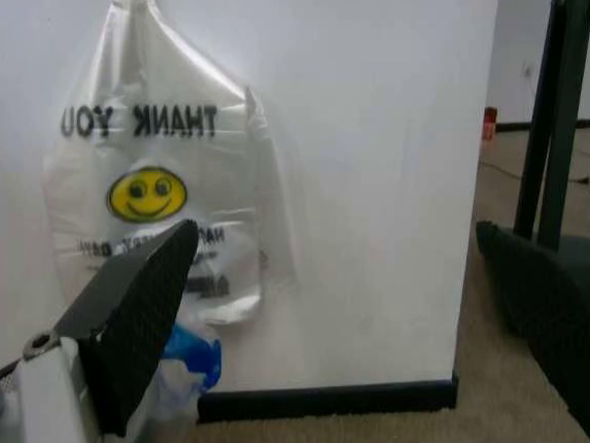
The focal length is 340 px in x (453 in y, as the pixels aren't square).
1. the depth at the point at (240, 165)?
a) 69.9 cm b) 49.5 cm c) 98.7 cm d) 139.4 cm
b
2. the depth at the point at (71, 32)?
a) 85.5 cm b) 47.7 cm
b
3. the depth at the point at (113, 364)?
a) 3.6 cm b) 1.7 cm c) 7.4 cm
c
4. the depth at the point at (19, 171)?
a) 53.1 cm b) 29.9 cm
a
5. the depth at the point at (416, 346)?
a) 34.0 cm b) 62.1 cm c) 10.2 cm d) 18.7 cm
b
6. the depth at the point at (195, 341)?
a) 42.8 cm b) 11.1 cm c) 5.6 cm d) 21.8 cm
a
